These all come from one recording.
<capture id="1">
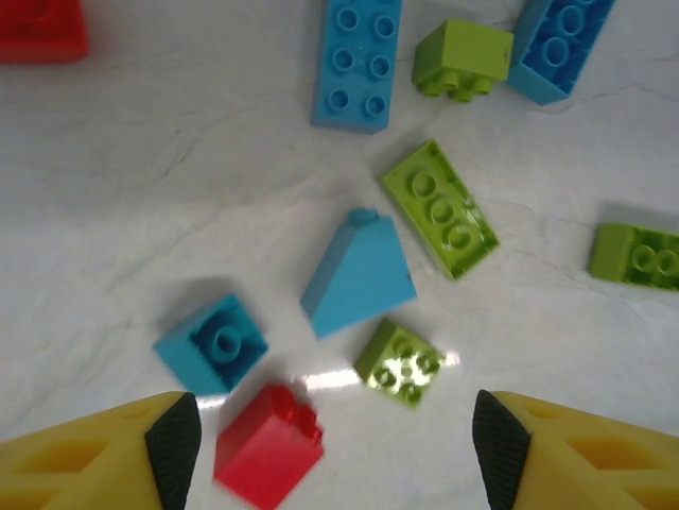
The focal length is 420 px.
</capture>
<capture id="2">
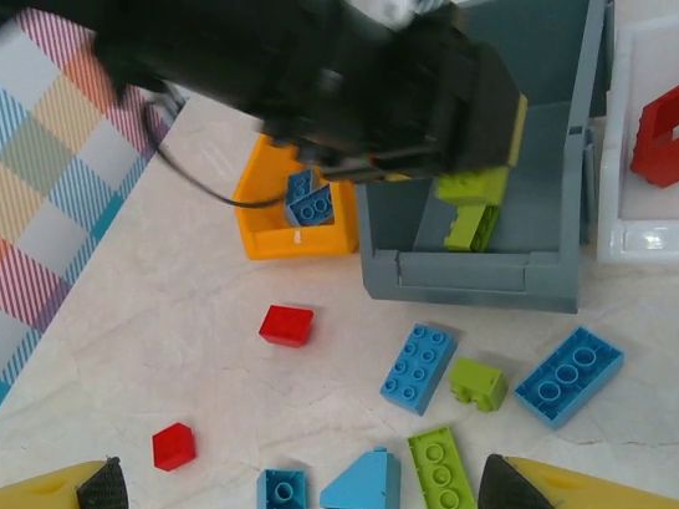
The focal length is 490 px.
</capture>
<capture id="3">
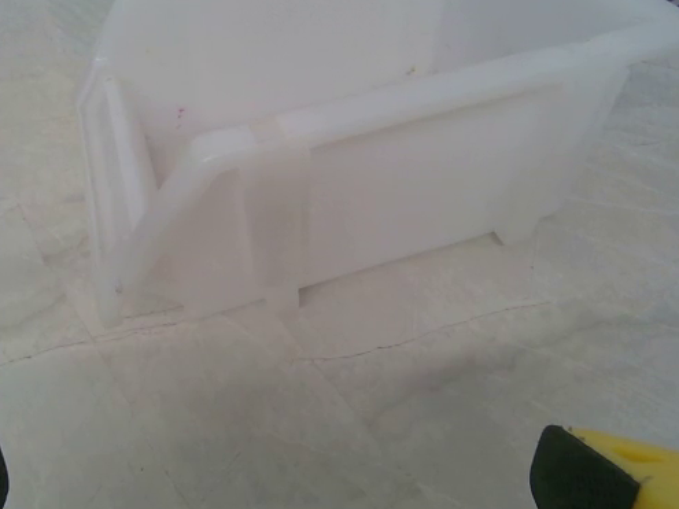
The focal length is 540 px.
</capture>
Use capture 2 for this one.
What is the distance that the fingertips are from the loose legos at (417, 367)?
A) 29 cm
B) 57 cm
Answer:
A
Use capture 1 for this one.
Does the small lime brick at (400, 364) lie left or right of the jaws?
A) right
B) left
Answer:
A
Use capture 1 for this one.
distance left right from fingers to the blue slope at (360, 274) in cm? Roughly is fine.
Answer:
right 1 cm
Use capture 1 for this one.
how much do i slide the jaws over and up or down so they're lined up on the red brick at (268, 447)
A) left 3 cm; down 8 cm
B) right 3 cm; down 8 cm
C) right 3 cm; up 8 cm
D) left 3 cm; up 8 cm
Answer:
A
